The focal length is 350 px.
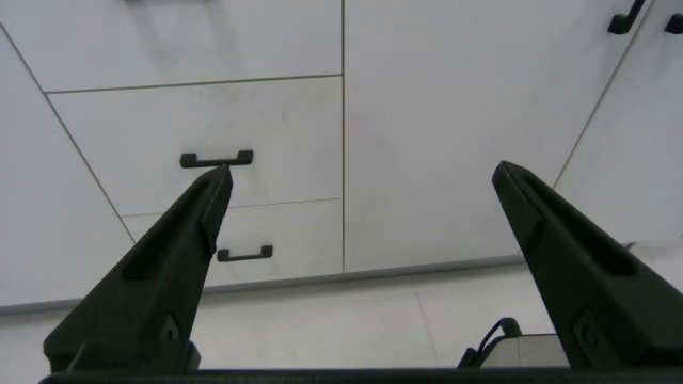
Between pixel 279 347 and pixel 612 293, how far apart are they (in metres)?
0.753

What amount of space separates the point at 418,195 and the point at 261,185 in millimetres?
272

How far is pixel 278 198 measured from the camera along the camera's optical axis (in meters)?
0.591

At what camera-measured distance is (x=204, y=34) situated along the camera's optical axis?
1.358ft

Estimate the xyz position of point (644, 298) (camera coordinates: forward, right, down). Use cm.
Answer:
(7.7, 6.8, 2.2)

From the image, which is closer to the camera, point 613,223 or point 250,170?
point 250,170

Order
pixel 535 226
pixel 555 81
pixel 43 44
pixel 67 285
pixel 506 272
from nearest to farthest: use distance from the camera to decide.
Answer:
pixel 535 226 → pixel 43 44 → pixel 555 81 → pixel 67 285 → pixel 506 272

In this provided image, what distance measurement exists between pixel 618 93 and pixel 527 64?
0.576 feet

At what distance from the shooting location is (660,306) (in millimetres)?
75

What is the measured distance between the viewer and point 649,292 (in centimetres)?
7.8

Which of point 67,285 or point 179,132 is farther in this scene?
point 67,285

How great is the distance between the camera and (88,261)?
64.1cm

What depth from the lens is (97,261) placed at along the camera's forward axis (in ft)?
2.119

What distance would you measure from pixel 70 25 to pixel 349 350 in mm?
706

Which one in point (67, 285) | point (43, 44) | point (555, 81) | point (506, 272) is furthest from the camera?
point (506, 272)

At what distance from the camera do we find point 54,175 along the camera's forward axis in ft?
1.705

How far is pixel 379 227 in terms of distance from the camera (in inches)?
26.27

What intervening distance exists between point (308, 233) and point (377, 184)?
16.1cm

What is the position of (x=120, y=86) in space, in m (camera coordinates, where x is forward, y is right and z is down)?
(0.447, -0.281, -0.142)

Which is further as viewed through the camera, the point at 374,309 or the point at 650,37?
the point at 374,309

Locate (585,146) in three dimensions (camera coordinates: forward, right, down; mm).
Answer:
(595, 422, -87)

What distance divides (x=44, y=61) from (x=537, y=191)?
0.545 meters

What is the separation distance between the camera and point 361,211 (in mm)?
633
